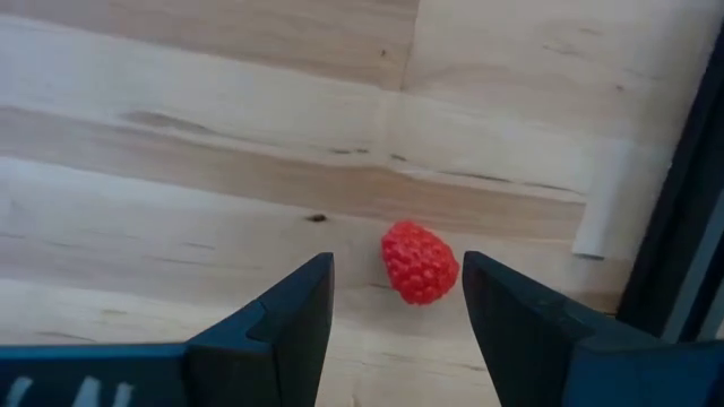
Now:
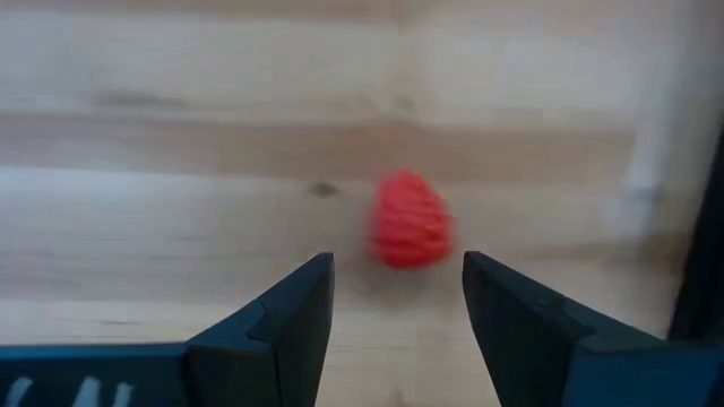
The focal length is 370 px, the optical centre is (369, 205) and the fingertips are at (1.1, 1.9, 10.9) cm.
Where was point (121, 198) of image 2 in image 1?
[135, 202]
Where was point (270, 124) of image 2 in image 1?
[279, 156]
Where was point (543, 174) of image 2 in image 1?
[503, 230]
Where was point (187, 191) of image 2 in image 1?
[197, 204]
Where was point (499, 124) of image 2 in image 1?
[473, 183]
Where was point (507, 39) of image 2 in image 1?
[491, 113]
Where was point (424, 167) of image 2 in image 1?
[406, 212]
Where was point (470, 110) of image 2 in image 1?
[450, 168]
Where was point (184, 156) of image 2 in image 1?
[198, 173]
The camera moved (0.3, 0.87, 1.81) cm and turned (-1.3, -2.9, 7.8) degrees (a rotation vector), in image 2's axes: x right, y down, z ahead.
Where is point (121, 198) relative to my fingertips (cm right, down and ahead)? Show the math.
In image 1: (135, 202)
Lens distortion: small
Without the rotation = (135, 202) rotated by (1.3, 2.9, -7.8) degrees = (162, 223)
Disparity in x = 162 − 121 = 41 px
Pixels from centre = 162 − 369 = -207 px
Depth = (focal length × move right − pixels from centre × move ahead) ÷ disparity = (370 × 0.3 − (-207) × 1.81) ÷ 41 = (111 − (-374.67)) ÷ 41 = 485.67 ÷ 41 = 11.8 cm
Right of the camera = (x − centre x) × depth ÷ focal length = (121 − 369) × 11.8 ÷ 370 = -7.9 cm
Down from the camera = (y − centre y) × depth ÷ focal length = (198 − 205) × 11.8 ÷ 370 = -0.2 cm
From the fingertips = (right, down, depth) − fingertips = (-7.9, -0.2, 11.8) − (1.1, 1.9, 10.9) = (-9.0, -2.1, 0.9) cm
Would the fingertips close on that exact spot? no
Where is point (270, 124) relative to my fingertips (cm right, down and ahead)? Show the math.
In image 1: (279, 156)
Lens distortion: small
Without the rotation = (279, 156) rotated by (1.3, 2.9, -7.8) degrees = (292, 159)
Disparity in y = 159 − 124 = 35 px
Pixels from centre = 159 − 205 = -46 px
Depth = (focal length × move down − pixels from centre × move ahead) ÷ disparity = (370 × 0.87 − (-46) × 1.81) ÷ 35 = (321.9 − (-83.26)) ÷ 35 = 405.16 ÷ 35 = 11.6 cm
Right of the camera = (x − centre x) × depth ÷ focal length = (270 − 369) × 11.6 ÷ 370 = -3.1 cm
Down from the camera = (y − centre y) × depth ÷ focal length = (124 − 205) × 11.6 ÷ 370 = -2.5 cm
From the fingertips = (right, down, depth) − fingertips = (-3.1, -2.5, 11.6) − (1.1, 1.9, 10.9) = (-4.2, -4.4, 0.7) cm
Would the fingertips close on that exact spot? no
